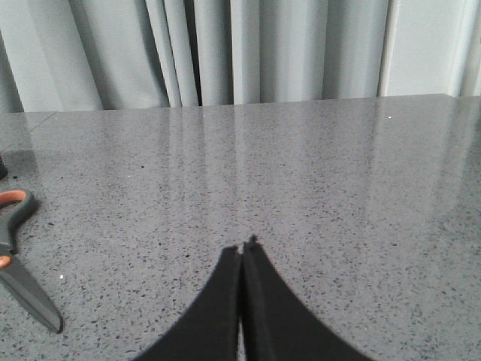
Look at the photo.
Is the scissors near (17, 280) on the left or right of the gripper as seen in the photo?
Left.

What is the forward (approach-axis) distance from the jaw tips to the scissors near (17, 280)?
104 millimeters.

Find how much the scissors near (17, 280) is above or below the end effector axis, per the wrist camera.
Down: 78 millimeters.

